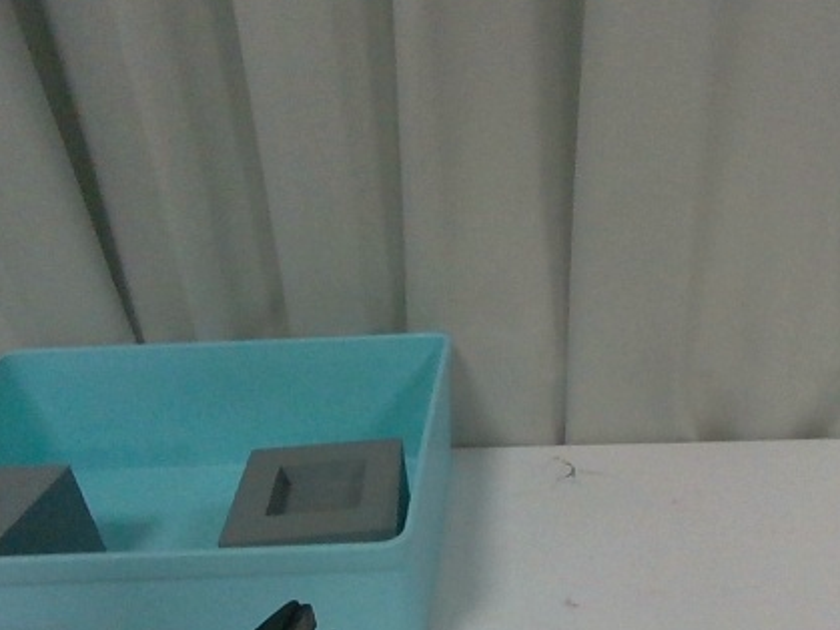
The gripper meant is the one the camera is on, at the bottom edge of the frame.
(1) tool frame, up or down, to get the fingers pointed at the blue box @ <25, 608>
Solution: down
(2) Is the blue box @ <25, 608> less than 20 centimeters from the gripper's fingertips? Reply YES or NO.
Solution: NO
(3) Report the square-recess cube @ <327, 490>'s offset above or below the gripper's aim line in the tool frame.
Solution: 19.1 centimeters down
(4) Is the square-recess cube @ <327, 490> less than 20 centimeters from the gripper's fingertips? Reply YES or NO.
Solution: NO
